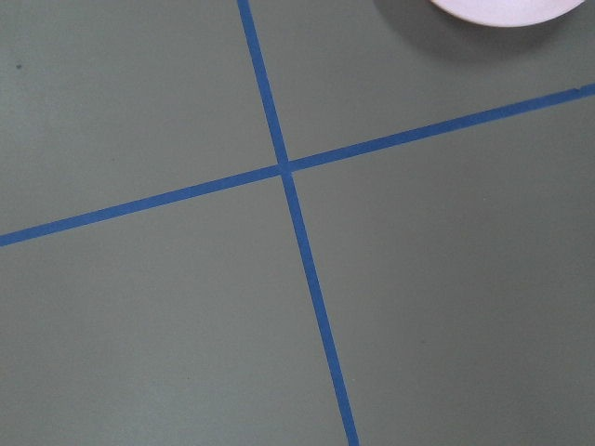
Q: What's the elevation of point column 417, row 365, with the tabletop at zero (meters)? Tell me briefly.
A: Point column 417, row 365 is 0.000 meters above the tabletop.
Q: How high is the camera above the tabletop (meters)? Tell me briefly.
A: The lens's height over the tabletop is 0.403 meters.
